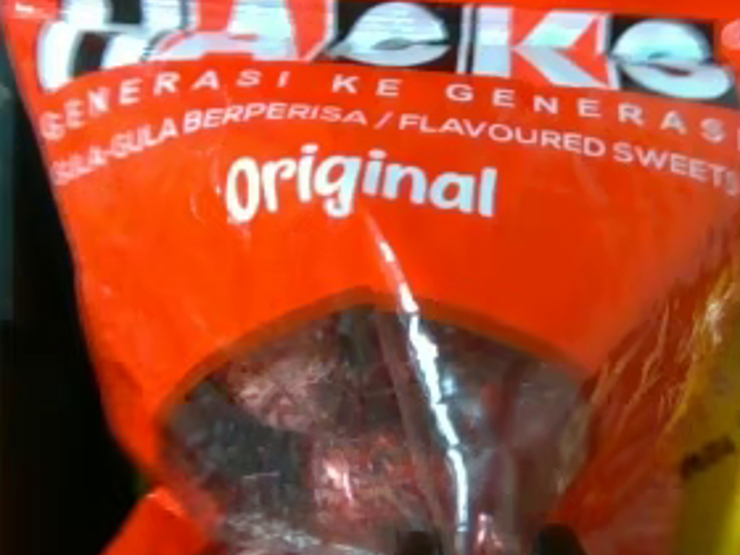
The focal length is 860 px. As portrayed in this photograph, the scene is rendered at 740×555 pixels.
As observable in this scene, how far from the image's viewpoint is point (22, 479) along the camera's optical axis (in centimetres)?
12.2

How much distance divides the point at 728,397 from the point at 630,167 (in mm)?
49

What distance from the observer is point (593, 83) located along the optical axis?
11.2 cm

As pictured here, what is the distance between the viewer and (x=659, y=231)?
0.104 metres

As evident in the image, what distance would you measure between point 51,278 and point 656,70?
9.4 cm

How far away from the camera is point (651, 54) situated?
0.113 metres

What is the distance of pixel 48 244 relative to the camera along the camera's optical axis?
5.35 inches

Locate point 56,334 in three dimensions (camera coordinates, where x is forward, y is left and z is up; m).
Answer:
(0.135, 0.046, -0.009)

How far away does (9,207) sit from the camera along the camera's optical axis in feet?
0.416

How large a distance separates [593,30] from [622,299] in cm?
3.9

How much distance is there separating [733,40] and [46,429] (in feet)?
0.368

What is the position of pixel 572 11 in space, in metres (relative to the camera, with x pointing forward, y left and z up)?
(0.116, -0.028, 0.037)

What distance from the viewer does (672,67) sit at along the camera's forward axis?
4.42 inches

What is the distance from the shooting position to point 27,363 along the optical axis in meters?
0.128

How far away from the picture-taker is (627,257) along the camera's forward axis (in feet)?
0.335

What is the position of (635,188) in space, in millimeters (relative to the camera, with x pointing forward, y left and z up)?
(105, -34, 11)
